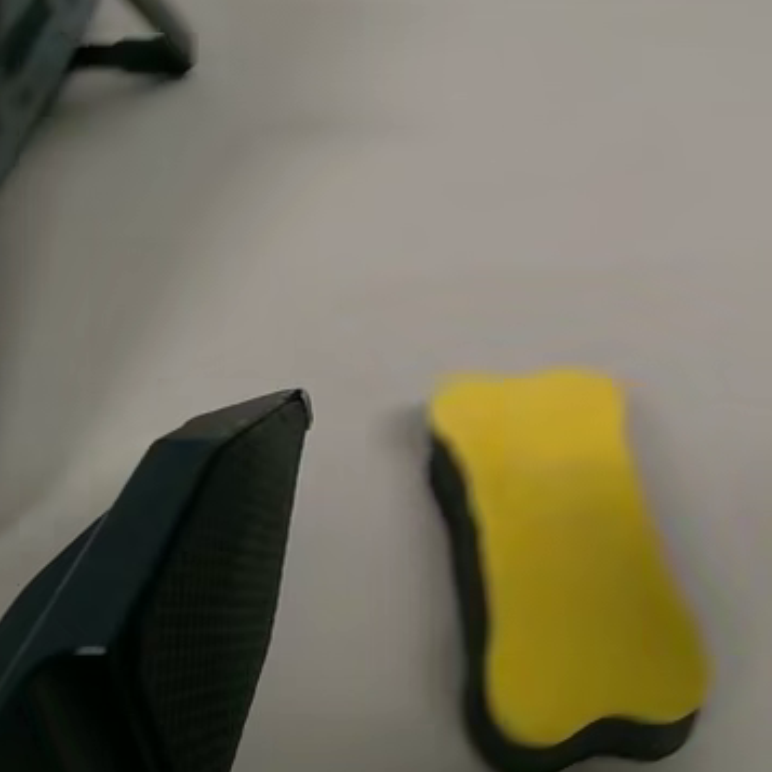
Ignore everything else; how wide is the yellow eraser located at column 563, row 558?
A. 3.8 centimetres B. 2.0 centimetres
A
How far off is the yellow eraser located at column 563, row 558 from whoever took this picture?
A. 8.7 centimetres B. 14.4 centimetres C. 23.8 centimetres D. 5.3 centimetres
B
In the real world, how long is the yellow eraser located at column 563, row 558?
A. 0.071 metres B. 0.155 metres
A
